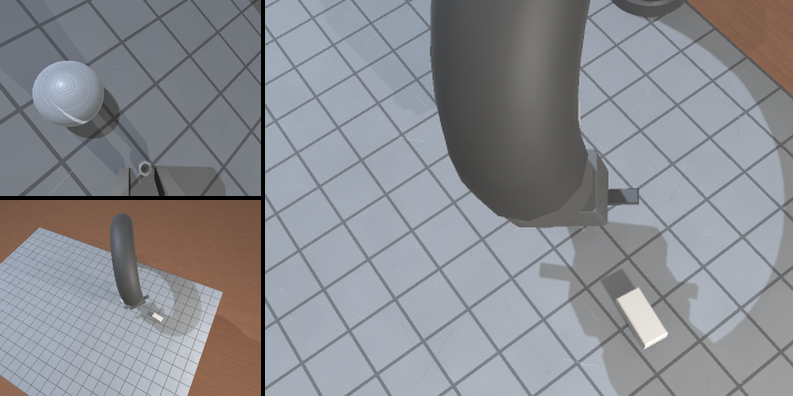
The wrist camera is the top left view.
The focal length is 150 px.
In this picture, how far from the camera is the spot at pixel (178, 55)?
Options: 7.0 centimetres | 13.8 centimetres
13.8 centimetres
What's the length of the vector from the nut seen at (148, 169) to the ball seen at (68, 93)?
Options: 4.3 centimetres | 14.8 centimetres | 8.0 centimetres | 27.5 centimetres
8.0 centimetres
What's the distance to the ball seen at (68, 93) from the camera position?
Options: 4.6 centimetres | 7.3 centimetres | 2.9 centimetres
7.3 centimetres
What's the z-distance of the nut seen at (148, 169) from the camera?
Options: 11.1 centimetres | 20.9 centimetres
11.1 centimetres
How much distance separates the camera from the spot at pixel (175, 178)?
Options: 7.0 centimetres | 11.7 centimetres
11.7 centimetres
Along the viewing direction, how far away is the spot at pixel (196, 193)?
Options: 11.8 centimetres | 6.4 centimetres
11.8 centimetres
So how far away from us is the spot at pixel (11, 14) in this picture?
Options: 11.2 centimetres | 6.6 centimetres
11.2 centimetres
